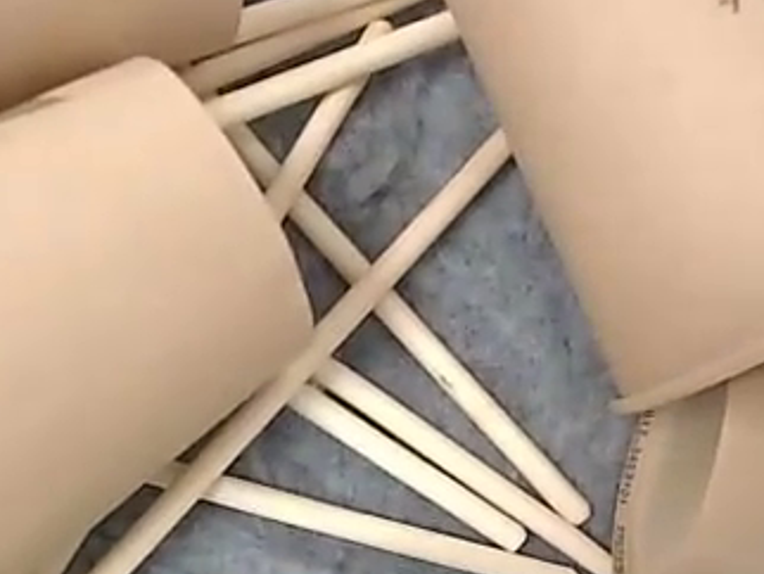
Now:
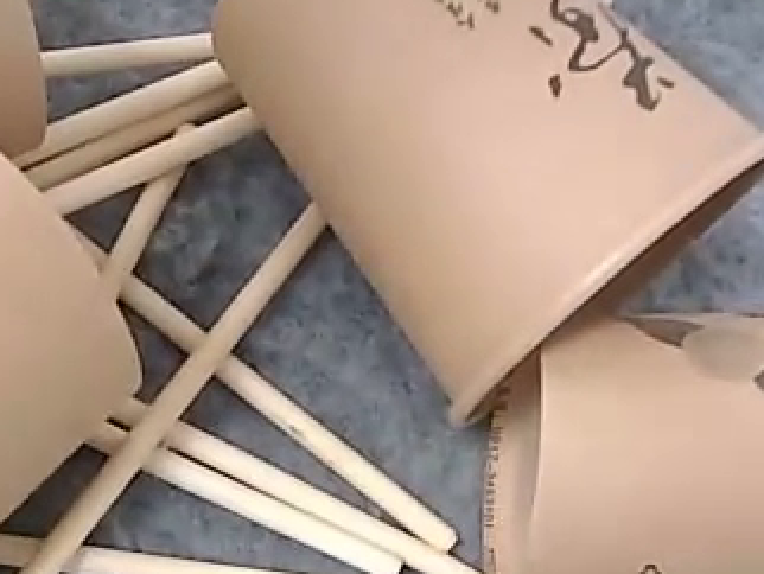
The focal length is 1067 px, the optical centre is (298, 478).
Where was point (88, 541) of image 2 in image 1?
[229, 471]
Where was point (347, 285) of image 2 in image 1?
[522, 225]
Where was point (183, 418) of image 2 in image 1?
[335, 355]
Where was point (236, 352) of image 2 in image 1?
[397, 287]
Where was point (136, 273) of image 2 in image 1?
[306, 189]
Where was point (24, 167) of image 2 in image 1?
[202, 50]
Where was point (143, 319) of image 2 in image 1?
[307, 239]
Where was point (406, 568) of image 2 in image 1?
[533, 537]
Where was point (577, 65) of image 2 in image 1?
out of view
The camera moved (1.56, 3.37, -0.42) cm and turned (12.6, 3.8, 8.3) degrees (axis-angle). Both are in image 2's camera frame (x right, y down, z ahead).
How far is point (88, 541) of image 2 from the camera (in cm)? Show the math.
In image 1: (229, 471)
Lens distortion: small
Without the rotation = (229, 471) rotated by (-12.6, -3.8, -8.3) degrees = (172, 725)
Shift in y = 725 - 541 = 184 px
Pixels from centre = 725 - 478 = 247 px
Depth = (focal length · move down - pixels from centre · move ahead) / shift = (1067 · 3.37 - 247 · (-0.42)) / 184 = (3595.79 - (-103.74)) / 184 = 3699.53 / 184 = 20.1 cm
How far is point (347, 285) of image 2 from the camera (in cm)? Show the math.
In image 1: (522, 225)
Lens distortion: small
Without the rotation = (522, 225) rotated by (-12.6, -3.8, -8.3) degrees = (423, 442)
Shift in y = 442 - 285 = 157 px
Pixels from centre = 442 - 478 = -36 px
Depth = (focal length · move down - pixels from centre · move ahead) / shift = (1067 · 3.37 - (-36) · (-0.42)) / 157 = (3595.79 - 15.12) / 157 = 3580.67 / 157 = 22.8 cm
